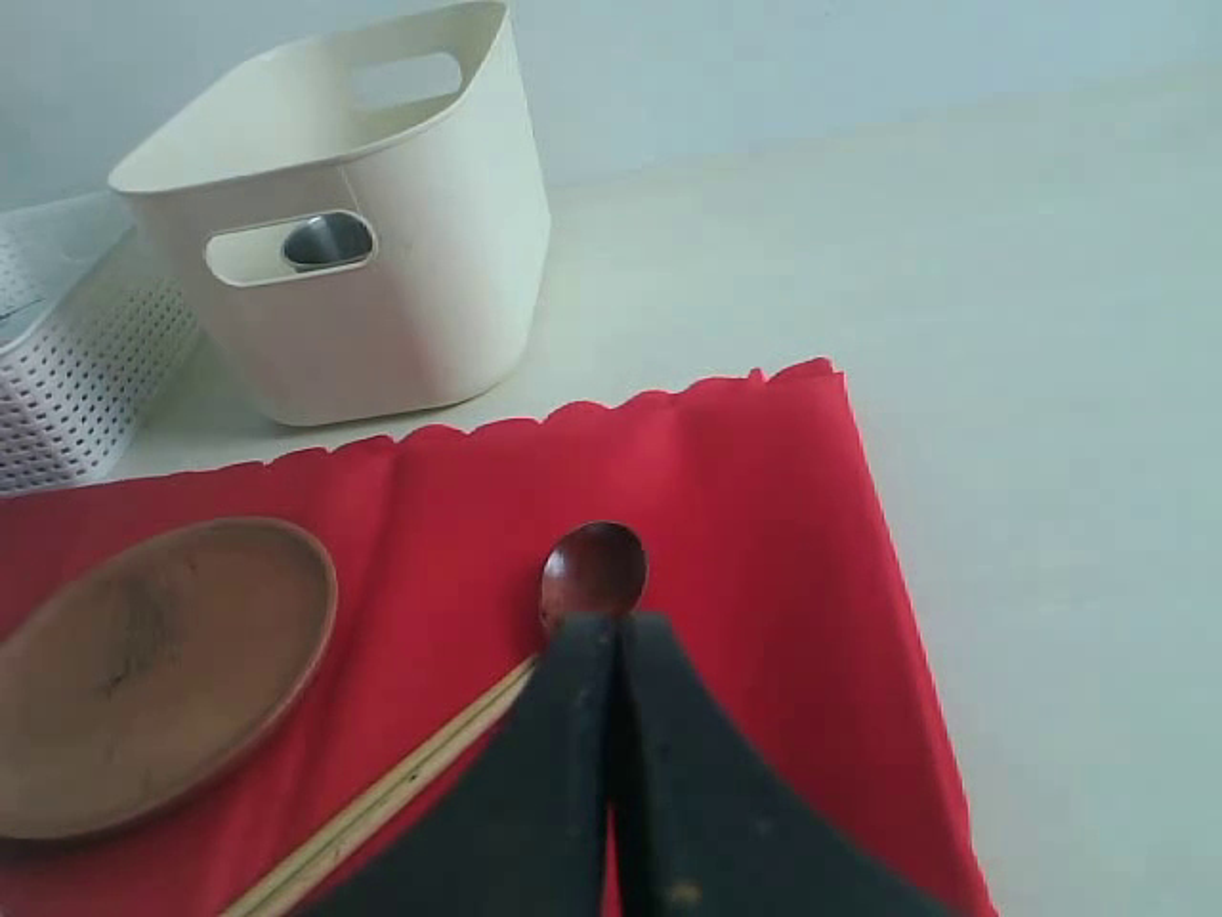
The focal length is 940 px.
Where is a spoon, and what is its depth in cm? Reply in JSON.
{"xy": [596, 568], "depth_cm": 35.7}
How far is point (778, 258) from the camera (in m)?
0.538
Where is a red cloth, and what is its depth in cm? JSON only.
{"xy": [739, 478], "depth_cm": 38.4}
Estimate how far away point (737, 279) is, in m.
0.528
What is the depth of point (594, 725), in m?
0.089
